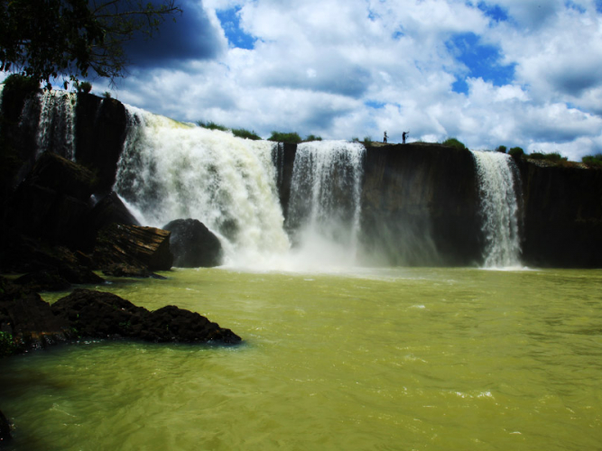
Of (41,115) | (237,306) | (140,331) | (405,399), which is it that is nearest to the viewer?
(405,399)

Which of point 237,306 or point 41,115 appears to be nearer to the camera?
point 237,306

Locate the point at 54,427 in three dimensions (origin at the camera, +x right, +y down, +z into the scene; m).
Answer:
(-1.99, 1.63, 3.65)

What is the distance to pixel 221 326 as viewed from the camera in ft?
24.7

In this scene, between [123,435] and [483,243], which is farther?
[483,243]

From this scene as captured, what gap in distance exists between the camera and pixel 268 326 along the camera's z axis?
757cm

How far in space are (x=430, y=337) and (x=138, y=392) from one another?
4416 mm

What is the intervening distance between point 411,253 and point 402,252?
0.60 m

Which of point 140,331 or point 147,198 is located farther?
point 147,198

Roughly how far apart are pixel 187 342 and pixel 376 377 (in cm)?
278

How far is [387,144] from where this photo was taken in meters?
26.8

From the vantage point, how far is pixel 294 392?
15.1ft

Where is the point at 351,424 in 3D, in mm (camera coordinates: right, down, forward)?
(439, 1726, 3876)

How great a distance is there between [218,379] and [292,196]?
21884 mm

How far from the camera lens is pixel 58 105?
21.3 meters

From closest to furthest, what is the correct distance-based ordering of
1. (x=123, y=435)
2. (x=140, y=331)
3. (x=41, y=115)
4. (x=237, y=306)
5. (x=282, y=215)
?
(x=123, y=435) < (x=140, y=331) < (x=237, y=306) < (x=41, y=115) < (x=282, y=215)

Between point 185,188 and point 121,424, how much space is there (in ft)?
63.1

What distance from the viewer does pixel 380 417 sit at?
402cm

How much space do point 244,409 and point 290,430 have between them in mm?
593

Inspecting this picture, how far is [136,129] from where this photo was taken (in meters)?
22.4

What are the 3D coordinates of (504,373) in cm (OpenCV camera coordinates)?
(244, 178, 532)

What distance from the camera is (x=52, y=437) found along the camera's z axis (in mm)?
3485

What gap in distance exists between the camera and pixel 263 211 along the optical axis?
79.1ft
